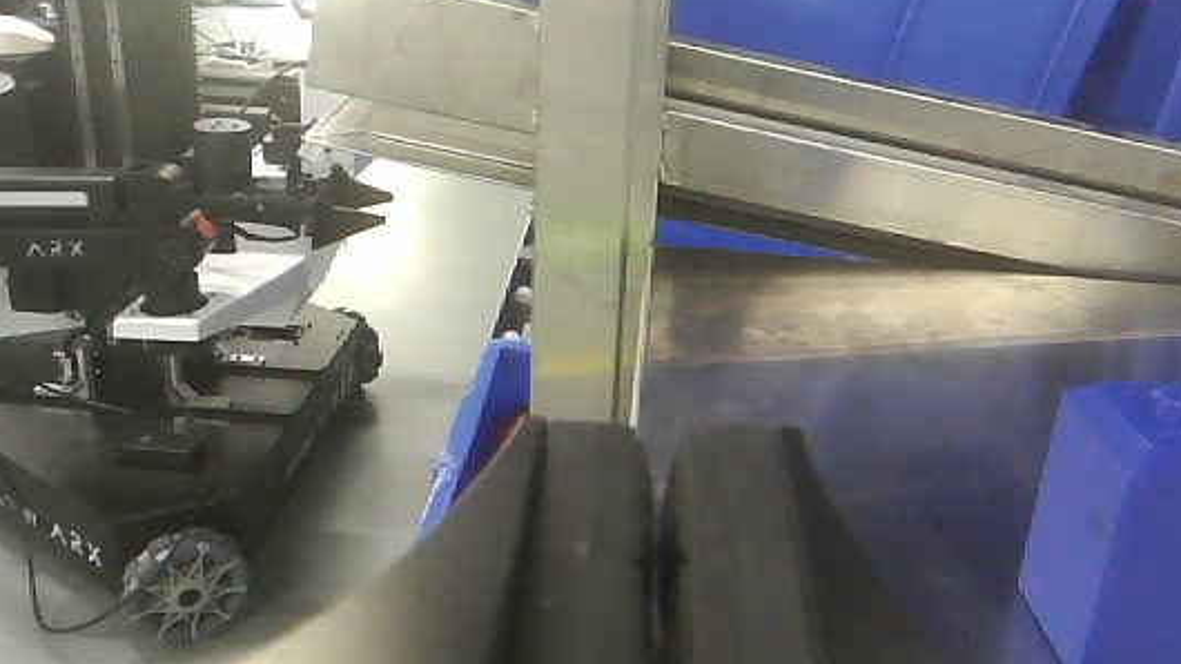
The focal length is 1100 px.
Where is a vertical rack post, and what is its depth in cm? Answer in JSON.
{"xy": [600, 92], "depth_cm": 54.4}
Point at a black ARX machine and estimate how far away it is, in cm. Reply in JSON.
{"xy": [168, 337], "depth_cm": 124.2}
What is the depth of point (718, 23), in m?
0.638
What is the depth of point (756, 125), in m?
0.595
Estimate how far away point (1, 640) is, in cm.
129.0
